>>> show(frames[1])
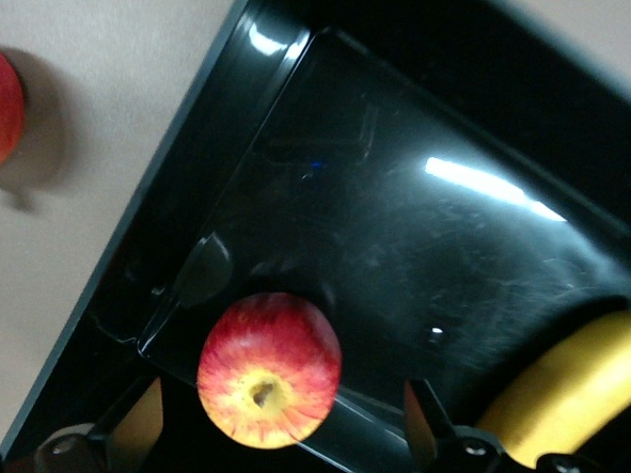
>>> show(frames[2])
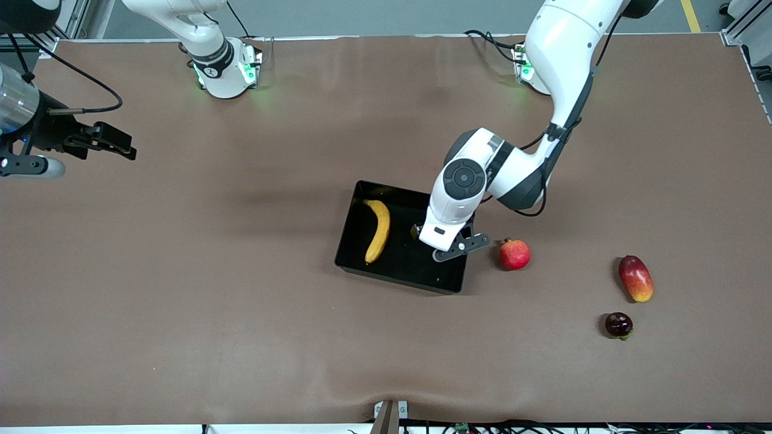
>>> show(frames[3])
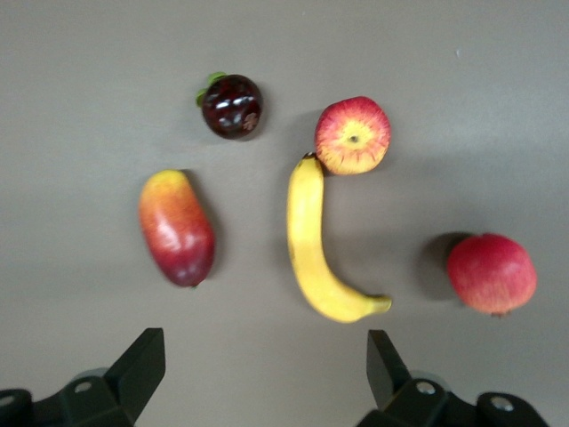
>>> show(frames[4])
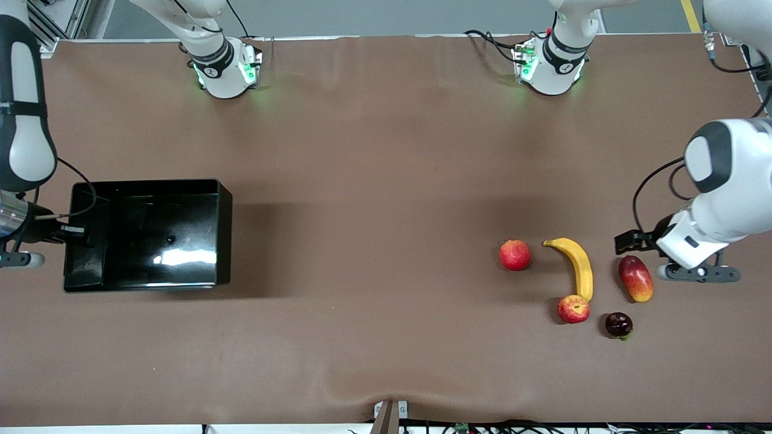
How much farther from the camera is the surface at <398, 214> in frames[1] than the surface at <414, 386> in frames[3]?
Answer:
0.128m
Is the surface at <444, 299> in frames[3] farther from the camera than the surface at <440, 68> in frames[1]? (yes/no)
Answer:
yes
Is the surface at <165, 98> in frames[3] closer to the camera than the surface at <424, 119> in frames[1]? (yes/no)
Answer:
no
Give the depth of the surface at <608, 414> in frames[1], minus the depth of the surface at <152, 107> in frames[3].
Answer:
-0.152m
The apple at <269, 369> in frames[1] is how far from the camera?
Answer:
roughly 0.182m
